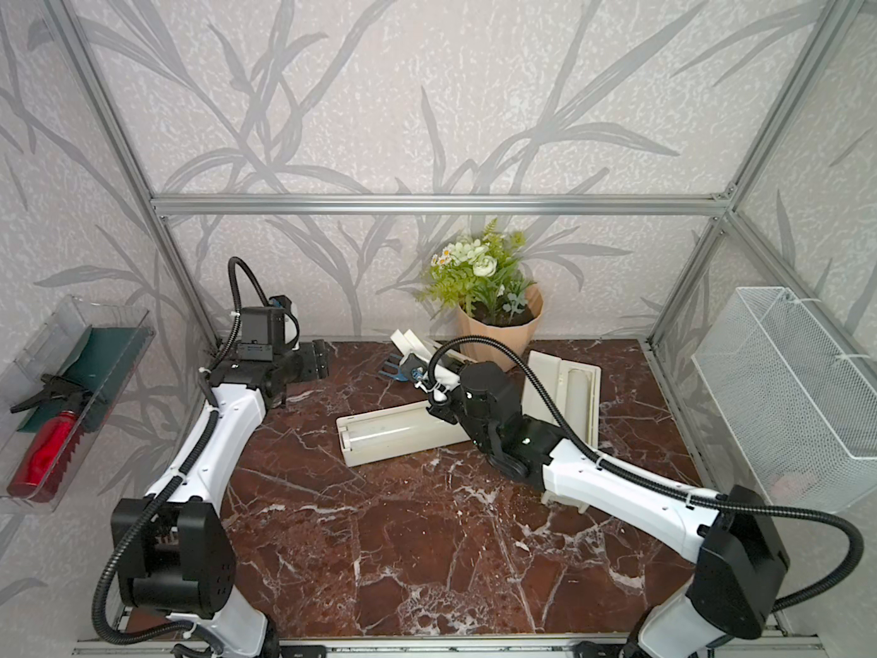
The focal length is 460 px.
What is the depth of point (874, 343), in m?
0.690
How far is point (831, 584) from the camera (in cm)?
45.3
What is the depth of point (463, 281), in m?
0.937
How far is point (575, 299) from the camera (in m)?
1.188
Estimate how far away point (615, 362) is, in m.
1.189
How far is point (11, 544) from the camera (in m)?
0.663
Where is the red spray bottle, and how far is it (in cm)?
(39, 469), 57.5 cm
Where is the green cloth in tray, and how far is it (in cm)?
(104, 356), 77.8 cm
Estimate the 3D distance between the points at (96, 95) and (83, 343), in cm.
41.9
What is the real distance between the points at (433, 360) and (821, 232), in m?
0.708
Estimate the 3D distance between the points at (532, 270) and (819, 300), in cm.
53.8
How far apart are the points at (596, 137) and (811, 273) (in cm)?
44.4
